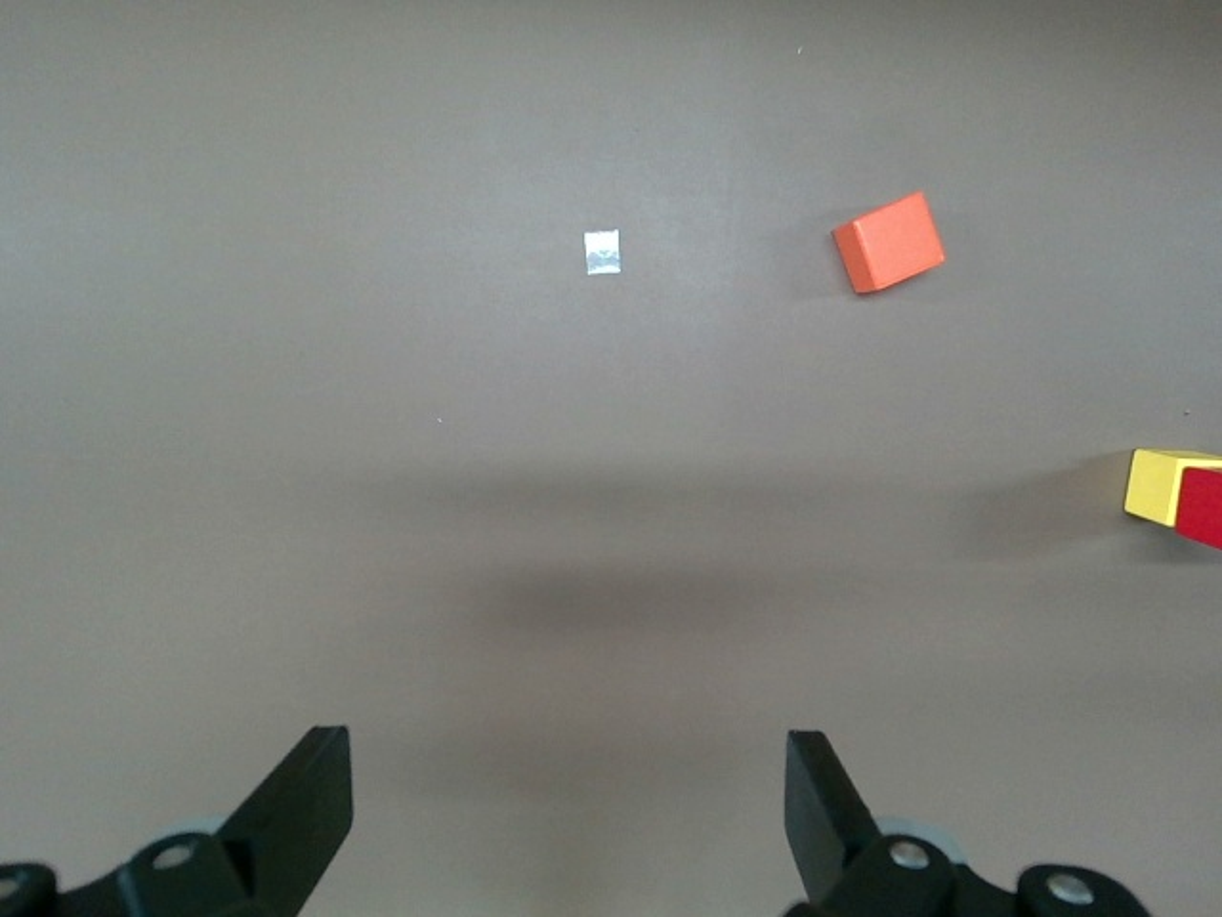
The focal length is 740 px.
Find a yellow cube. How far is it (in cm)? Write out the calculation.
Location: (1156, 472)
Edges: (1166, 524), (1178, 452)
Span in pixels = sqrt((1178 - 1166)^2 + (524 - 452)^2) = 73 px
True span ≈ 5.2 cm
Distance from the camera = focal length * true span / span in pixels = 740 * 5.2 / 73 = 52.7 cm
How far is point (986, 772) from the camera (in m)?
0.60
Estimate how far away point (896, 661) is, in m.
0.59
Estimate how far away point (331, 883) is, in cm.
63.1
